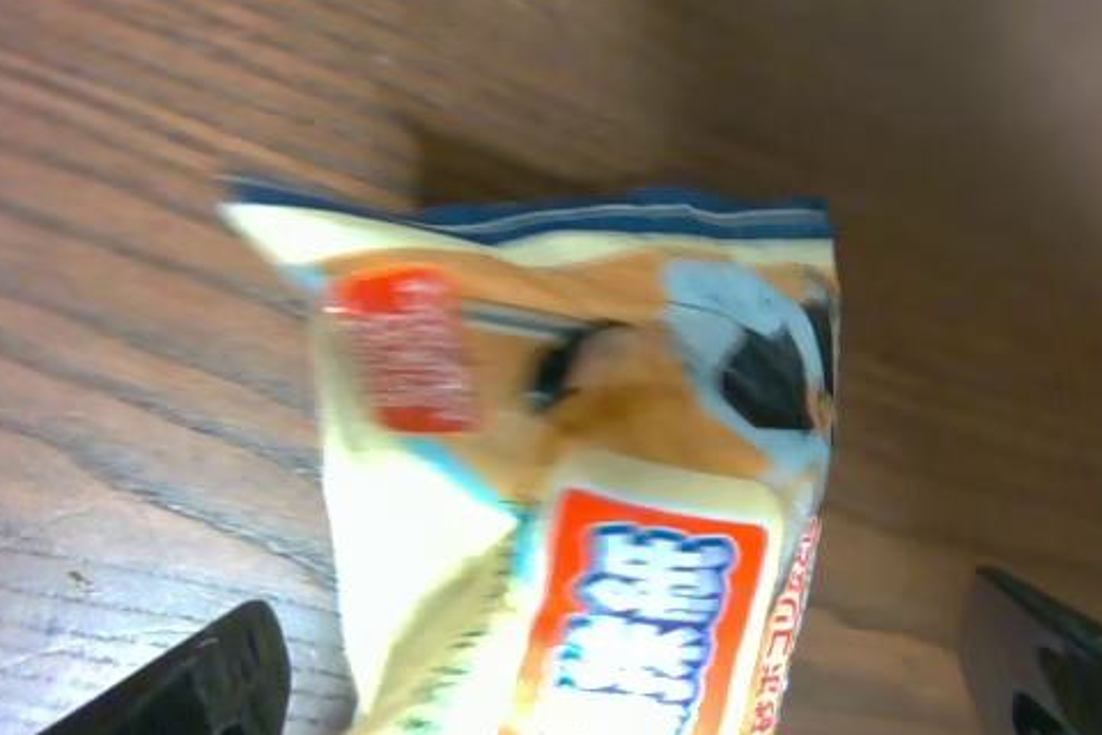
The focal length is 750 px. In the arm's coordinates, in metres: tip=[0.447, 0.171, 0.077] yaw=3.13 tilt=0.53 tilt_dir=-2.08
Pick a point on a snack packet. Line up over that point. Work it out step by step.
Snack packet: pixel (591, 637)
Spot straight below the gripper: (562, 606)
Offset right in the picture: about 0.004 m
Offset up in the picture: about -0.006 m
Picture right, in the arm's axes = (cos(yaw), sin(yaw)) = (cos(3.13), sin(3.13)) = (-1.000, 0.012)
Picture up, in the arm's axes = (-sin(yaw), cos(yaw)) = (-0.012, -1.000)
Move = offset right * picture right + offset up * picture up = 0.004 * (-1.000, 0.012) + (-0.006) * (-0.012, -1.000) = (-0.004, 0.006) m
New position = tip + move = (0.447, 0.171) + (-0.004, 0.006) = (0.443, 0.177) m
Distance to move = sqrt((-0.004)^2 + 0.006^2) = 0.007 m
Lined up before moving (within 0.02 m)? 0.007 < 0.02, so yes
